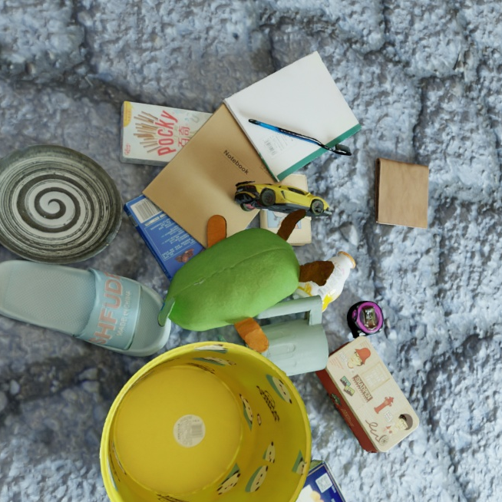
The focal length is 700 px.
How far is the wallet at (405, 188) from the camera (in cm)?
120.7
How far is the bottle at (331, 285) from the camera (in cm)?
109.8
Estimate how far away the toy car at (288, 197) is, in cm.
105.2
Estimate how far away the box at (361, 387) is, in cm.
110.0
